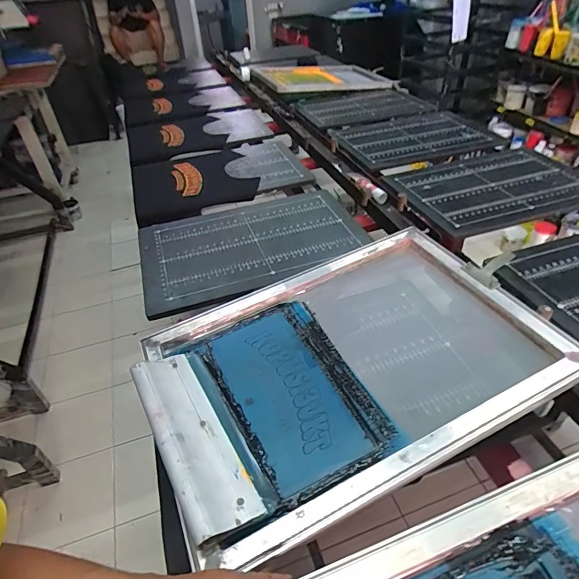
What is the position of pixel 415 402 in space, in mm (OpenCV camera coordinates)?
(213, 192, 686)

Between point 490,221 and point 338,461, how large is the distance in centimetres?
81.7

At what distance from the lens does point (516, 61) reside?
82.30 inches

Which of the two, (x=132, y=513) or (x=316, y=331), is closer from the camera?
(x=316, y=331)

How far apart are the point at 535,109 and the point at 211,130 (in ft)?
5.418

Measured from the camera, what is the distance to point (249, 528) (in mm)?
526

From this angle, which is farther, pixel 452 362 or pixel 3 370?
pixel 3 370

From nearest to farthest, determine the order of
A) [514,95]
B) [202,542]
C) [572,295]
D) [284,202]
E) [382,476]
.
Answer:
1. [202,542]
2. [382,476]
3. [572,295]
4. [284,202]
5. [514,95]

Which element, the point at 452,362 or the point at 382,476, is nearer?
the point at 382,476

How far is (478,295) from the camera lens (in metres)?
0.765

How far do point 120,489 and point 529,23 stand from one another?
268.4 cm

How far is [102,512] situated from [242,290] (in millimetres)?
1001

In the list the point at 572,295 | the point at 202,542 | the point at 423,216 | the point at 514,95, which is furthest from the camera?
the point at 514,95

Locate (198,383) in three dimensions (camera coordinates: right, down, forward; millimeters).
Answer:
(-160, 166, 714)

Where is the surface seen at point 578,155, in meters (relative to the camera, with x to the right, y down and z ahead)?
(1.453, -0.672, 2.030)

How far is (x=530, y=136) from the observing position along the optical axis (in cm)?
219.2

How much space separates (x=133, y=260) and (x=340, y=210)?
1668 mm

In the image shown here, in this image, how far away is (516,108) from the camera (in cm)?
220.0

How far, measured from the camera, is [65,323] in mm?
2046

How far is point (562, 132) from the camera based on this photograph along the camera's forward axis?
2.049 meters

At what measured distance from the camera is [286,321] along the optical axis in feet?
2.658

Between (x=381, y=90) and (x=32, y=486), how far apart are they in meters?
2.121

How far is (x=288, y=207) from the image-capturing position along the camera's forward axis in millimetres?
1214
